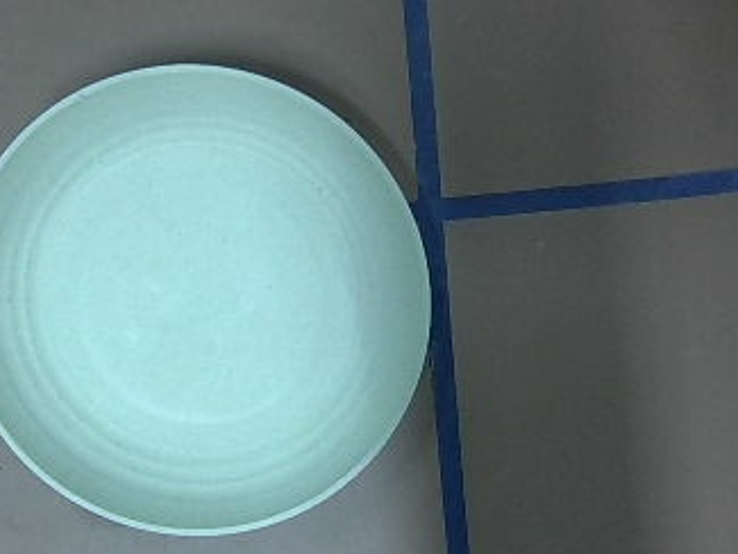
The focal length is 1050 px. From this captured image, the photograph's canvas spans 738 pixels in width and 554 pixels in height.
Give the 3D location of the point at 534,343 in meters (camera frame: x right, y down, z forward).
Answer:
(0.074, 0.030, 0.472)

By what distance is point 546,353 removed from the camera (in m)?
0.47

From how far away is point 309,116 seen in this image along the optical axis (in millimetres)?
436

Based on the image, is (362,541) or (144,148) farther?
(362,541)

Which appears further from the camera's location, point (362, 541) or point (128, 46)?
point (362, 541)

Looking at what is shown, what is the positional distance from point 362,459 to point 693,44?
227 mm

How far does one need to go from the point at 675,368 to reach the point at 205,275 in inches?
8.40

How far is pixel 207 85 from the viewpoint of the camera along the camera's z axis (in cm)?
43.4

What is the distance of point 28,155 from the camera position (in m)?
0.44

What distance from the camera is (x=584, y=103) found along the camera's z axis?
0.46 metres

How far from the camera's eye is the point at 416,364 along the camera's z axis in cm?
44.6

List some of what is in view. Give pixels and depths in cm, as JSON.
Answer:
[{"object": "pale green plate", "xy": [189, 296], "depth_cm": 46.3}]

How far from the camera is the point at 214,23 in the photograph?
45.1cm

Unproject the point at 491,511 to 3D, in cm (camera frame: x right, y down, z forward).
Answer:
(5.6, 10.8, 48.3)

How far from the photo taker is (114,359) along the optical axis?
467mm

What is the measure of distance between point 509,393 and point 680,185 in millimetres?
118

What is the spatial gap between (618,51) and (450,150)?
83 mm
